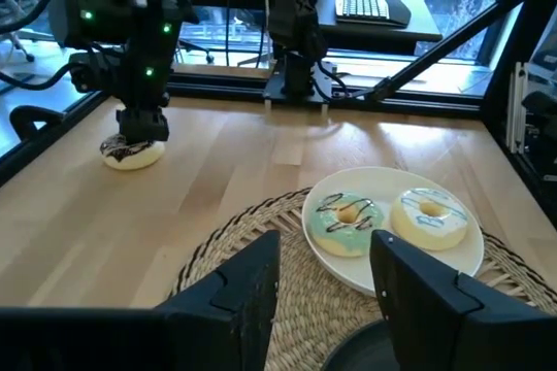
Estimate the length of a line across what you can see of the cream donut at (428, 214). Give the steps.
Real size ≈ 7.8 cm
Opposite edges: (391, 211), (466, 226)
Size in the image = √((466 - 391)² + (226 - 211)²) = 76 px
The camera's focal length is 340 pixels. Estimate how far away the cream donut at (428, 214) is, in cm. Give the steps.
Distance from the camera = focal length · real size / size in the image = 340 · 7.8 / 76 = 34.9 cm
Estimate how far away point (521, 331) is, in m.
0.046
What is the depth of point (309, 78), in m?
0.612
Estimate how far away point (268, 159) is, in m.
0.502
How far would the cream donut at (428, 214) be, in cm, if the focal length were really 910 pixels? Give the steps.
Distance from the camera = focal length · real size / size in the image = 910 · 7.8 / 76 = 93.4 cm
